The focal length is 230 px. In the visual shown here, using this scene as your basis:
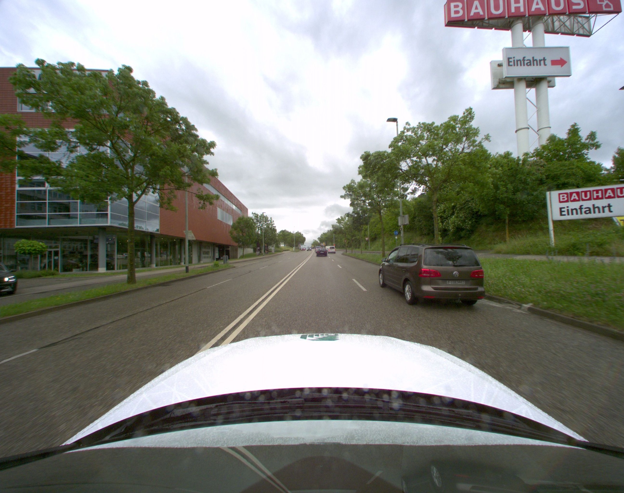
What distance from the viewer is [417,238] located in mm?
36460

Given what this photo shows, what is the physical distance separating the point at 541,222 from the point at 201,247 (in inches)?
1854

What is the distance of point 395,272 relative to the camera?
23.3 ft

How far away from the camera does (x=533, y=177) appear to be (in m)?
19.5

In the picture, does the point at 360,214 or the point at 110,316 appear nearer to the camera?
the point at 110,316

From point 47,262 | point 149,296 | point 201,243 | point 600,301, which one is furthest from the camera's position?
point 201,243

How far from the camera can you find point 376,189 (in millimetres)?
13238

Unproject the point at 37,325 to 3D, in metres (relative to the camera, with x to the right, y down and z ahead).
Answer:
(-6.68, 1.91, 5.59)

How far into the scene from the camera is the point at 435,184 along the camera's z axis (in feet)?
39.0

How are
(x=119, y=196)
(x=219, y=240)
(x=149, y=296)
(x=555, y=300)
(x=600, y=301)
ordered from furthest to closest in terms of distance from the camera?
(x=219, y=240)
(x=119, y=196)
(x=149, y=296)
(x=555, y=300)
(x=600, y=301)

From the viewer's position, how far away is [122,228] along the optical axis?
71.3ft

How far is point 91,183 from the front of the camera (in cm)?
916

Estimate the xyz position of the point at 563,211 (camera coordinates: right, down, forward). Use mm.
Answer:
(12526, -1660, 11833)

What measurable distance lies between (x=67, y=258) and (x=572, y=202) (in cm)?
4642

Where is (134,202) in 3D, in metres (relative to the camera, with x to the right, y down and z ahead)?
(-9.22, -2.13, 11.82)

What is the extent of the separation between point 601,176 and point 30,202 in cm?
4885

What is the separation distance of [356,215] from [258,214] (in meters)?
35.1

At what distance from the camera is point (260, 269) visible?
57.7 ft

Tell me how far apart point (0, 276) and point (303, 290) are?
14505 mm

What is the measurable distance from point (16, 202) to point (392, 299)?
30.8 meters

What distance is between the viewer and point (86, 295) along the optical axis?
8716mm

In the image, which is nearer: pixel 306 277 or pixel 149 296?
pixel 149 296
